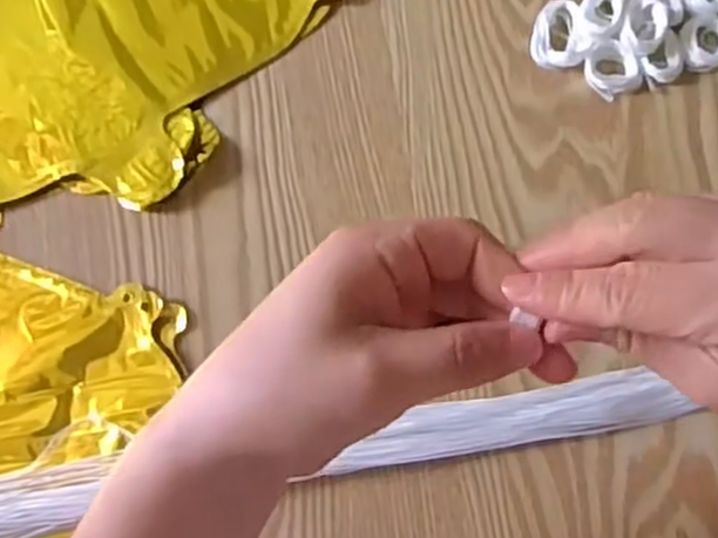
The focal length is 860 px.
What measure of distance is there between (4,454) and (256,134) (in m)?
0.202

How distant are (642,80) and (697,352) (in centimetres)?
24.4

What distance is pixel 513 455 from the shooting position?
0.403 metres

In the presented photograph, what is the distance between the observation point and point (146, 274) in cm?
45.8

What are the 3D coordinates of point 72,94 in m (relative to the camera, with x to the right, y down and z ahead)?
(-0.145, -0.088, 0.490)

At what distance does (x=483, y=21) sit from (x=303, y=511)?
0.888 feet

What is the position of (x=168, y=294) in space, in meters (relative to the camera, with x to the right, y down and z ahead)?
(-0.093, 0.015, 0.454)

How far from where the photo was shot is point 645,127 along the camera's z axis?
437mm

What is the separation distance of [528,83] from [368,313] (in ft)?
0.808

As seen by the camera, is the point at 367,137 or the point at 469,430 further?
the point at 367,137

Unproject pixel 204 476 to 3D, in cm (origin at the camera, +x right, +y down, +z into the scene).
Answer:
(-4.6, 6.4, 26.5)

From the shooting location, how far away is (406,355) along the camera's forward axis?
0.245 m

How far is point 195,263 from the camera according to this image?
0.458m

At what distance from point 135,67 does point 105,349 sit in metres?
0.152

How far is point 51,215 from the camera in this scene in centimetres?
47.7

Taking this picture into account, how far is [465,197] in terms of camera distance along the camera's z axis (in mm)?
442

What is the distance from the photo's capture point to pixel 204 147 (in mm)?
470

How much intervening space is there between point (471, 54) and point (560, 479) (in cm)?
22.7

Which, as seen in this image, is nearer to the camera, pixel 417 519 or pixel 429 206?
pixel 417 519

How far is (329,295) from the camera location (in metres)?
0.248

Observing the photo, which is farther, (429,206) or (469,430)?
(429,206)
